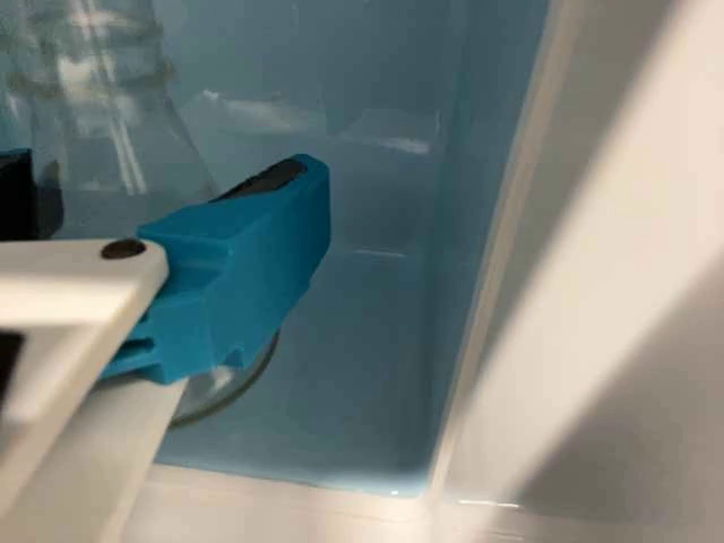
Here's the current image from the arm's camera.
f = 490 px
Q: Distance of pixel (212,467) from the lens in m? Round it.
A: 0.16m
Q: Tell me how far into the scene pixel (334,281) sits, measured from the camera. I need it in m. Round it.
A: 0.24m
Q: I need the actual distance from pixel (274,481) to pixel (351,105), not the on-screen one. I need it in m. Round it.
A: 0.16m
